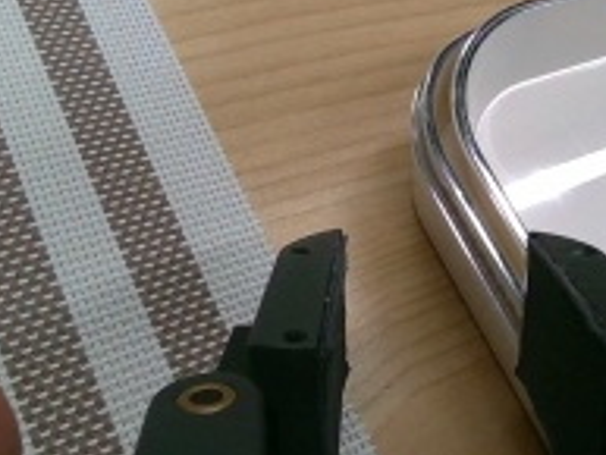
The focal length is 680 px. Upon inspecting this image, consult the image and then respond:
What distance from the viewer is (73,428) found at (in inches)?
4.25

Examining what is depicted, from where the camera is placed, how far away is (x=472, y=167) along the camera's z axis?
10.5cm

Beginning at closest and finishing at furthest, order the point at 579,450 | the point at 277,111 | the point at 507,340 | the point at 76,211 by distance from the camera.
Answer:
the point at 579,450, the point at 507,340, the point at 76,211, the point at 277,111

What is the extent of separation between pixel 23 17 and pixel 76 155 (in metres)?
0.04

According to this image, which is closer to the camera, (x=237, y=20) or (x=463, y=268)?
(x=463, y=268)

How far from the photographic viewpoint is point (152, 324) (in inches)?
4.68

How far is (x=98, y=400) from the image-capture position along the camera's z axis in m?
0.11

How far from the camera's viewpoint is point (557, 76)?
167 millimetres

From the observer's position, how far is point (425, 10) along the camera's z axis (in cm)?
17.7

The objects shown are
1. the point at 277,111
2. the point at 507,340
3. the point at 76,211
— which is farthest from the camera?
the point at 277,111

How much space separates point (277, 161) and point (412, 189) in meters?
0.03

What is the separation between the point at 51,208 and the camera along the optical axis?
0.412 feet

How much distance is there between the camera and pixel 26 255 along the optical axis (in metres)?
0.12

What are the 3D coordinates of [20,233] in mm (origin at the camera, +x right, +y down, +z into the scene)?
(-48, 1, 122)

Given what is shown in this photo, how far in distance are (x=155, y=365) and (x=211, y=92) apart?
0.06 m

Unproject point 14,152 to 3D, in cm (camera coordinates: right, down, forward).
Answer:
(-5.1, -1.3, 12.9)

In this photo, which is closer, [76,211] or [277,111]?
[76,211]

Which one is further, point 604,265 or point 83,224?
point 83,224

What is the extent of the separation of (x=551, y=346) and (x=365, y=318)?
5.0 cm

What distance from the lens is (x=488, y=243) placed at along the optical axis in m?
0.10

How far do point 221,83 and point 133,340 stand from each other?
60 mm

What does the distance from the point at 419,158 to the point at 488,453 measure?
0.06 m

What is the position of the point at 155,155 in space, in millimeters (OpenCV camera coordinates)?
(-28, -14, 136)
